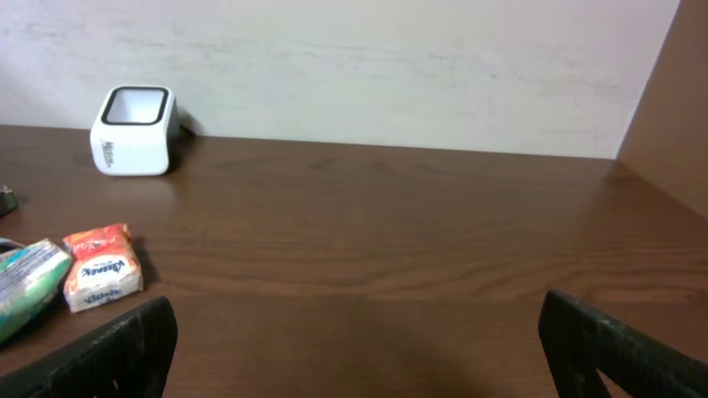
Input: So in this frame, is the gripper off to the right or the left of the teal packet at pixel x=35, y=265?
a: right
b: left
Output: a
Input: As seen in the picture, which way should the gripper move horizontally to make room between itself and the snack bag at pixel x=104, y=278?
a: left
b: right
Output: b
